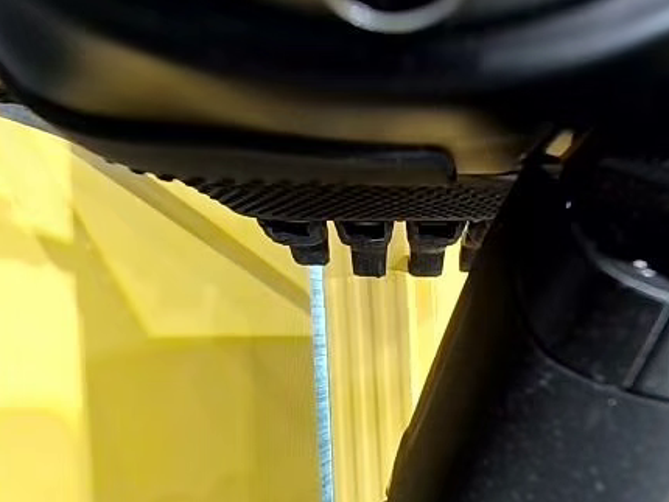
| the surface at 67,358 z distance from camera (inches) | 19.1 |
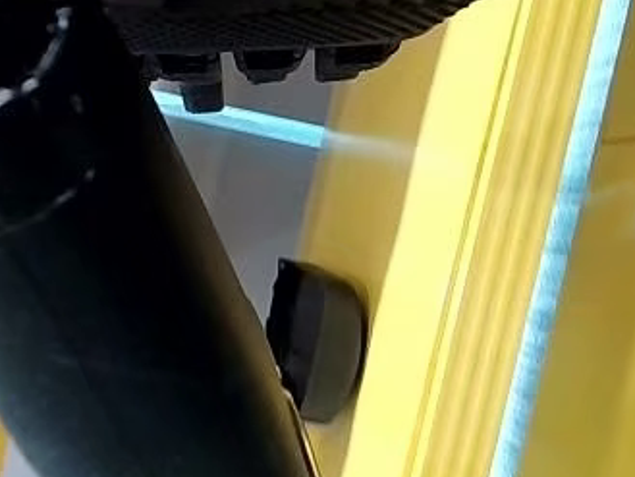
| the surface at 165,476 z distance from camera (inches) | 2.8 |
